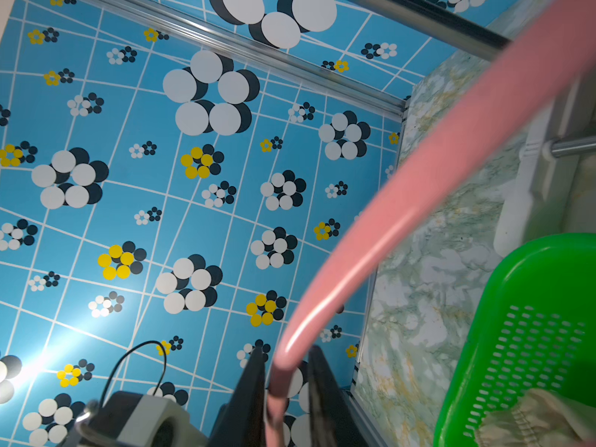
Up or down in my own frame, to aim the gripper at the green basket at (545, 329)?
For pointing at the green basket at (545, 329), the required vertical shift in the gripper frame is down.
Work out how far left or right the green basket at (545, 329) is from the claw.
Seen from the wrist camera, the green basket at (545, 329) is offset from the fingertips by 237 millimeters right.
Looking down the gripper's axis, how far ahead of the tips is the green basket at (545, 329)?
The green basket at (545, 329) lies ahead of the gripper tips, along the gripper axis, by 97 millimeters.
